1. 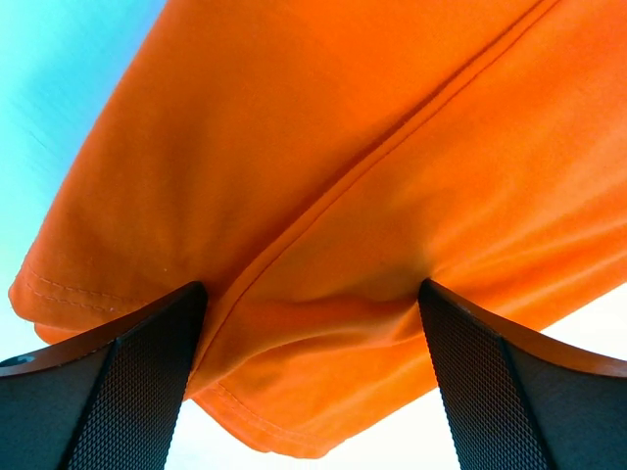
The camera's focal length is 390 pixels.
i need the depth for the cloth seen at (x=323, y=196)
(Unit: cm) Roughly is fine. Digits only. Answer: 12
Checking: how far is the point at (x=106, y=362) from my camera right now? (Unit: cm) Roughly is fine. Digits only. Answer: 8
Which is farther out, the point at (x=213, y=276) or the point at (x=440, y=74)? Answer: point at (x=213, y=276)
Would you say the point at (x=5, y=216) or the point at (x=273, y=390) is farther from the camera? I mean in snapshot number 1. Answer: point at (x=273, y=390)
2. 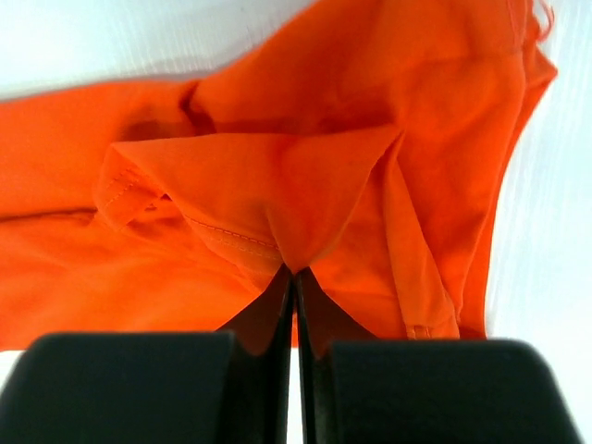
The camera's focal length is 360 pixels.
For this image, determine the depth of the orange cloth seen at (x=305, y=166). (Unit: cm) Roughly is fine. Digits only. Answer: 15
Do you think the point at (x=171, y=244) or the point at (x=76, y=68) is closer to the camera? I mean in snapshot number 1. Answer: point at (x=76, y=68)
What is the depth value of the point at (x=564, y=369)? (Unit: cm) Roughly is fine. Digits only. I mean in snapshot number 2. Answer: 24
